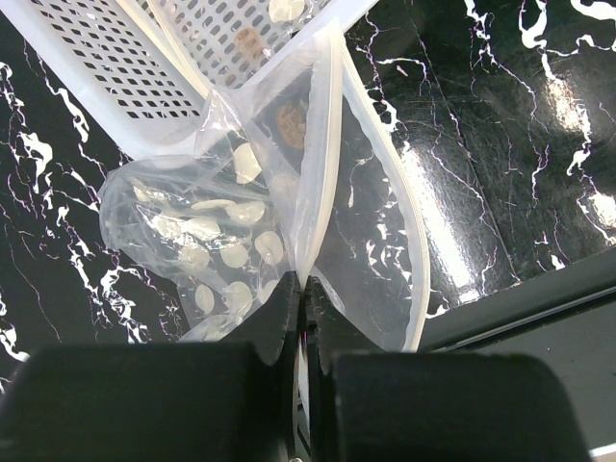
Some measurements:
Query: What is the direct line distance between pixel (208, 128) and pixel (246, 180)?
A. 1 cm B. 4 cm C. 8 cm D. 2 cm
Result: B
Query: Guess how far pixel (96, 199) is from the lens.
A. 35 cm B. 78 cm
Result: A
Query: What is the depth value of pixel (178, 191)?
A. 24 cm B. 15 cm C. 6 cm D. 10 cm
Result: A
